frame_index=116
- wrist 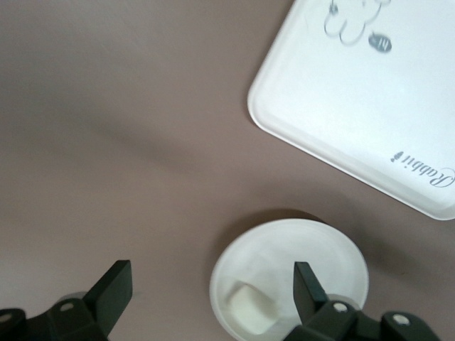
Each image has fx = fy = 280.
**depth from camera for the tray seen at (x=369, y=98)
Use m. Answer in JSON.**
{"result_m": 0.306}

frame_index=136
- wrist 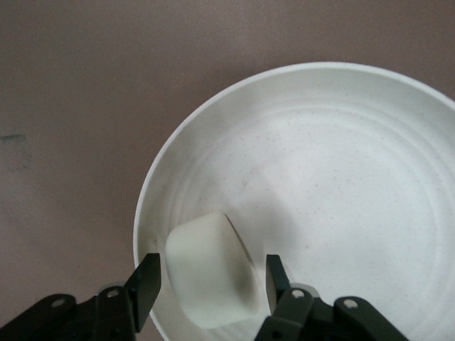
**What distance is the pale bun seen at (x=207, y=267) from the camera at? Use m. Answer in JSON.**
{"result_m": 0.139}

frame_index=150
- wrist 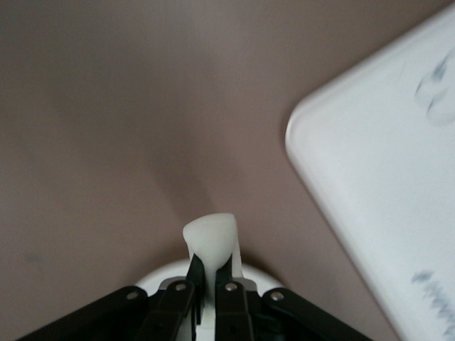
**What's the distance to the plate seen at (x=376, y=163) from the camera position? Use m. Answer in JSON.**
{"result_m": 0.241}

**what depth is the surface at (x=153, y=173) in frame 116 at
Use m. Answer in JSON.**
{"result_m": 0.331}

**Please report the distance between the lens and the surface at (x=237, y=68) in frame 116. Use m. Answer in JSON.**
{"result_m": 0.302}

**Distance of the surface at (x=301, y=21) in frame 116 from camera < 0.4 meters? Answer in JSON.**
{"result": true}

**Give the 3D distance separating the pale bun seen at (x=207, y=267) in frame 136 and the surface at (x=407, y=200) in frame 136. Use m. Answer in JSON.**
{"result_m": 0.112}

